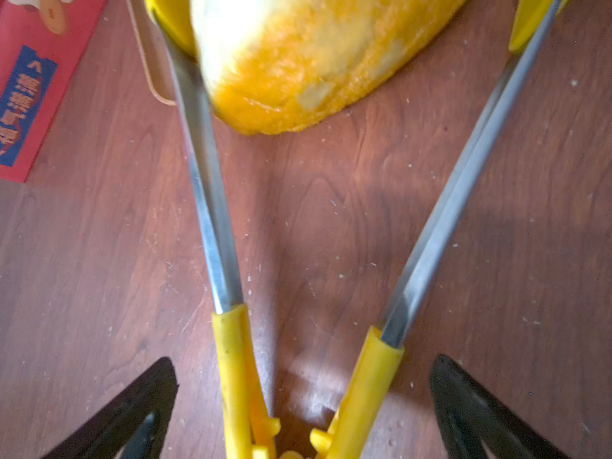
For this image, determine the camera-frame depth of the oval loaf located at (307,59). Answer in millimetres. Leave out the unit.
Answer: 102
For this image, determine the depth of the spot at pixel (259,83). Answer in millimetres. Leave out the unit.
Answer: 108
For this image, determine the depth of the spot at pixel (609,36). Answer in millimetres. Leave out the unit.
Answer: 103
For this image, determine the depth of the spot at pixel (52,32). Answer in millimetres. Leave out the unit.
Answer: 214
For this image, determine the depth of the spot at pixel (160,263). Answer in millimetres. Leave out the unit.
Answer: 175
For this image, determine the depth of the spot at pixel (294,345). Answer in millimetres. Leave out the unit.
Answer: 136
